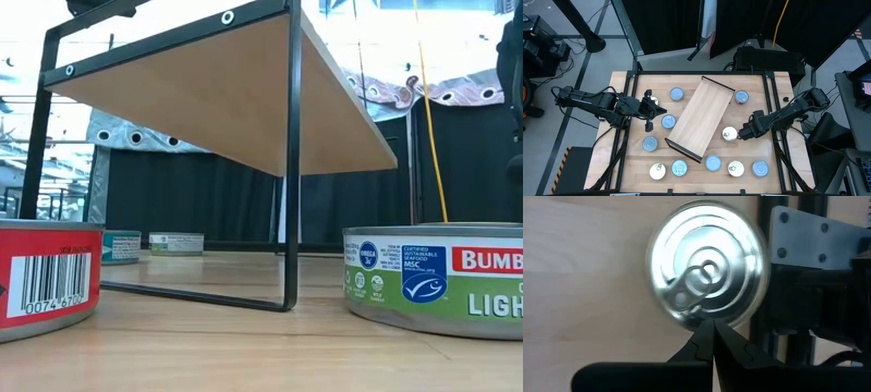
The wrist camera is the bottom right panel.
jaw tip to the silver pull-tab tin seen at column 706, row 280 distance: 3.0 centimetres.
